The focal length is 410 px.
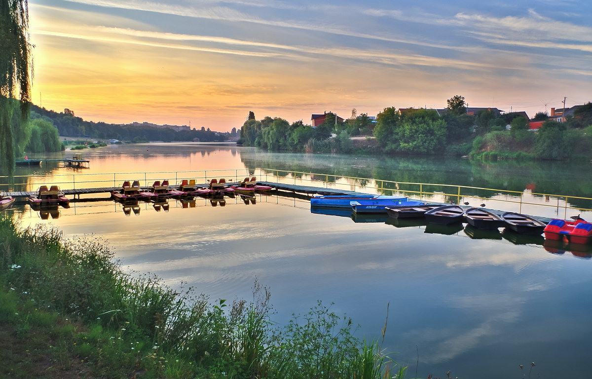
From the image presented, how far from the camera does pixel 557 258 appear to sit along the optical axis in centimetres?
1504

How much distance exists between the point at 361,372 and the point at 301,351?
40.8 inches

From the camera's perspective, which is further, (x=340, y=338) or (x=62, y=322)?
(x=340, y=338)

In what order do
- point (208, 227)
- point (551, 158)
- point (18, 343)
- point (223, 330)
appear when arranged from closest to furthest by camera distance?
point (18, 343), point (223, 330), point (208, 227), point (551, 158)

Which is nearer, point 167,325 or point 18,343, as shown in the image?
point 18,343

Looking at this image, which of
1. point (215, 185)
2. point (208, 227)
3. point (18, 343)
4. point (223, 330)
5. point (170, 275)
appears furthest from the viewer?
point (215, 185)

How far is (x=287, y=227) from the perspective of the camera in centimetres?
1933

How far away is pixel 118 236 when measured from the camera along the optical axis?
55.0 feet

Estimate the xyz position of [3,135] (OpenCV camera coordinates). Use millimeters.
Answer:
(-7364, -1361, 10445)

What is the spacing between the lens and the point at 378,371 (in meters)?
5.80

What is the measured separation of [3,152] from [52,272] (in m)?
4.43

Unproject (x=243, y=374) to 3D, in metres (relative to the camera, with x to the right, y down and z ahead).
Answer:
(-0.76, 2.68, 6.00)

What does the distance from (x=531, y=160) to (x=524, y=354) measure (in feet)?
251

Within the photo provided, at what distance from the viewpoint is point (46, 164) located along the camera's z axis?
64.8 meters

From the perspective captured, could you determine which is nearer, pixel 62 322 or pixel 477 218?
pixel 62 322

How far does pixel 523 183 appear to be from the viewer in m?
44.7

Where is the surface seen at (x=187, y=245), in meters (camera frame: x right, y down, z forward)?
(-4.08, 2.08, 15.54)

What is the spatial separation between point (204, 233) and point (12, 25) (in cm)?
1019

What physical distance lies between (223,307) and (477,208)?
646 inches

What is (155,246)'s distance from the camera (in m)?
15.2

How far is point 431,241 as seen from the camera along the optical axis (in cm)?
1744

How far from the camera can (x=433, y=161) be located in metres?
77.4

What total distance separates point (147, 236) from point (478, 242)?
13738mm
